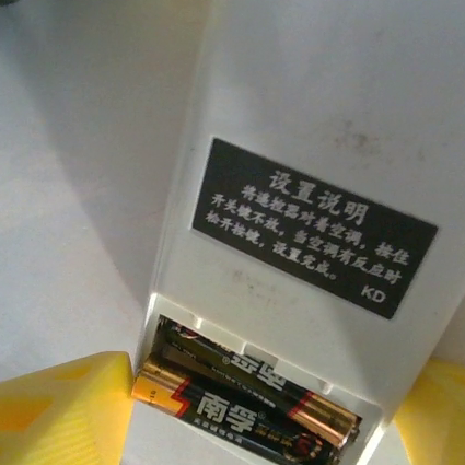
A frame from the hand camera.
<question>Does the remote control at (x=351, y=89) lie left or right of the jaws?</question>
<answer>Right.</answer>
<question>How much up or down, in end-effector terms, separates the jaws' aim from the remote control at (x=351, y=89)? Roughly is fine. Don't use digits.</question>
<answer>Up by sixty-two millimetres.</answer>
